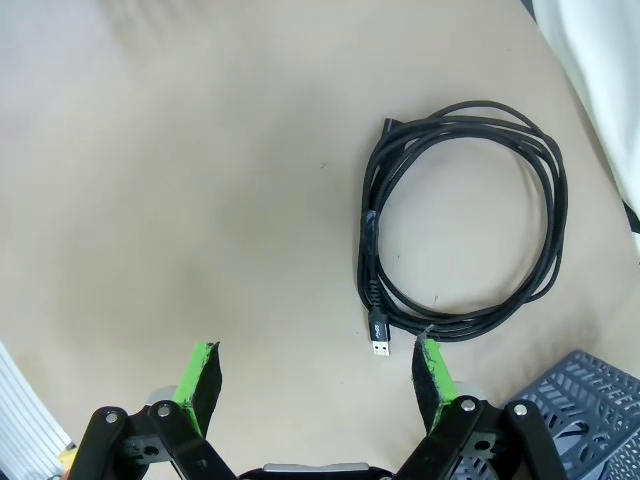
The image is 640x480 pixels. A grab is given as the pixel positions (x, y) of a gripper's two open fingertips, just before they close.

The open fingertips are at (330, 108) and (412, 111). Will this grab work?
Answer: No

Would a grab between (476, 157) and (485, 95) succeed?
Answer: Yes

